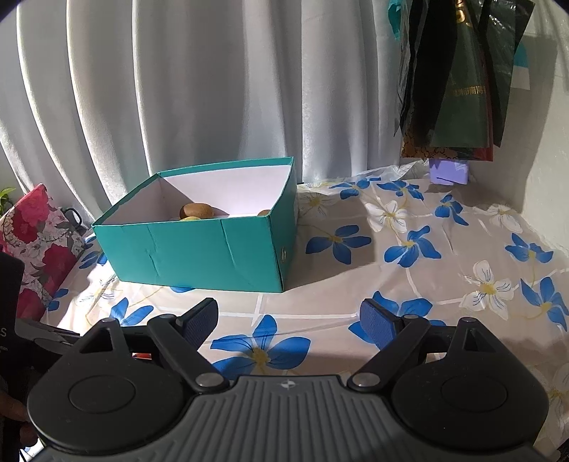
What's the camera depth reading for the surface at (78, 274) in centimeters? Round it. Answer in JSON.
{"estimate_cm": 40}

Does the camera see the surface at (468, 139) from a shorter distance than the surface at (319, 58)? Answer in JSON.
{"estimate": true}

For this image, determine the depth of the surface at (442, 284). Answer in centimeters. Round it. Answer in JSON.
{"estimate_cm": 30}

I want to know how far the surface at (78, 274) is from the surface at (442, 284). Answer in centimeters. Round it. Answer in JSON.
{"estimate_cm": 63}

Could you tell me how far apart the surface at (329, 169) and the surface at (104, 91) really are in centimeters? Round it. Answer in JSON.
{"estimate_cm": 54}

Compute the depth of the surface at (495, 160) in camera coordinates. Answer in centimeters. Round it. Answer in JSON.
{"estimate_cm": 44}

